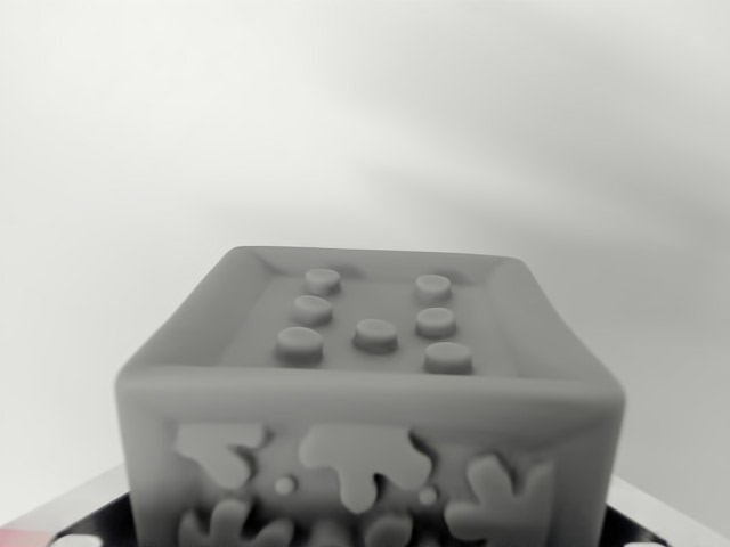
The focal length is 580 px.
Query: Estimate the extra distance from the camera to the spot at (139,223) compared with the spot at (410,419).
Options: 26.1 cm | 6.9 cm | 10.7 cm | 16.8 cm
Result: 16.8 cm
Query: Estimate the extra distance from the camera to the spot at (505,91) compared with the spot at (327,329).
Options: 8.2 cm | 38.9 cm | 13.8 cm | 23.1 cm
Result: 13.8 cm
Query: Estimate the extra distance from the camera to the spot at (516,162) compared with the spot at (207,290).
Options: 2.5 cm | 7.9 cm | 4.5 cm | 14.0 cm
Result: 14.0 cm
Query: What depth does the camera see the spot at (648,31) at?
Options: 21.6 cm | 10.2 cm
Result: 21.6 cm
